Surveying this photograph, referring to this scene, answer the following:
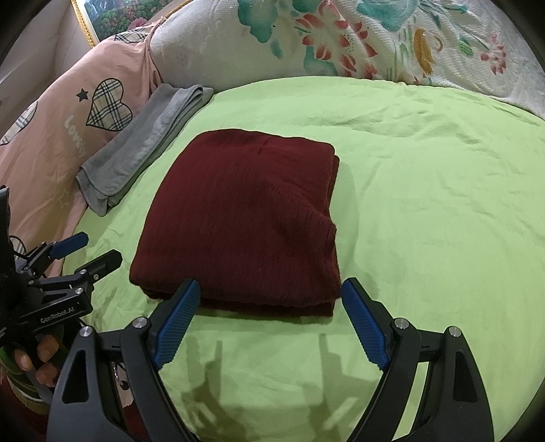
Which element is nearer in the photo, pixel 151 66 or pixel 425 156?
pixel 425 156

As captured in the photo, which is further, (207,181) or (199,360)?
(207,181)

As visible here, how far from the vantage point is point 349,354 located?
0.480 ft

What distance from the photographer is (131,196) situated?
424 mm

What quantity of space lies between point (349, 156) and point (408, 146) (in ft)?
0.35

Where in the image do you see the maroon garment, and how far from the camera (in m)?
(245, 218), 0.196 m

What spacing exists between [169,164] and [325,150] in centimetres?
35.8

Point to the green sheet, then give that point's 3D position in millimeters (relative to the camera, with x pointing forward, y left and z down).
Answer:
[426, 204], at (200, -187, -25)

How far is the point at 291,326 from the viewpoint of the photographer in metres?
0.18

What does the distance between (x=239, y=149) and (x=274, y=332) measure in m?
0.23

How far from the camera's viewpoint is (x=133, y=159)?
446 mm

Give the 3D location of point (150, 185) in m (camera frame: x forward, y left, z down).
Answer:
(0.414, 0.268, -0.091)

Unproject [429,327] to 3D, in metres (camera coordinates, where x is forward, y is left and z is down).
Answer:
(0.126, -0.137, 0.088)

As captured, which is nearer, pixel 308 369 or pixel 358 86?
pixel 308 369

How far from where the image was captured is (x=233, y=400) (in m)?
0.14

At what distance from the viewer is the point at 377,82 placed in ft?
1.18

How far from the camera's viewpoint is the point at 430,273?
15.5 cm

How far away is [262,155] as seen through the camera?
26.1 centimetres

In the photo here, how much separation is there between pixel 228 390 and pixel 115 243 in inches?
13.21
